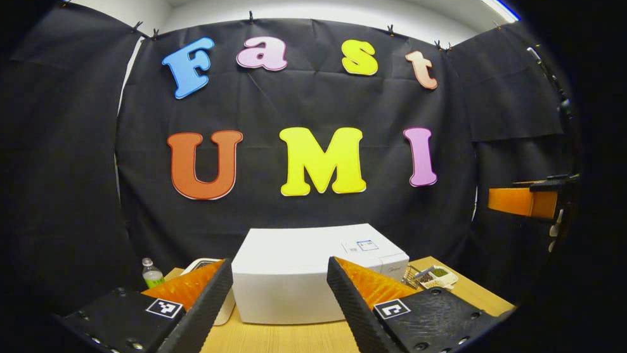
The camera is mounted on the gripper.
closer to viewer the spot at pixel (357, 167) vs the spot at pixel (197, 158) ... spot at pixel (197, 158)
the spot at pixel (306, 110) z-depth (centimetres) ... 77.3
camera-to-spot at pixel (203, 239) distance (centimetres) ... 67.5
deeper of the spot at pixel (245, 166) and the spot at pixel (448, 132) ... spot at pixel (448, 132)
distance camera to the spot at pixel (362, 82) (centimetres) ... 81.1
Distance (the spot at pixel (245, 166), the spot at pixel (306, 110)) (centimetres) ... 35.0
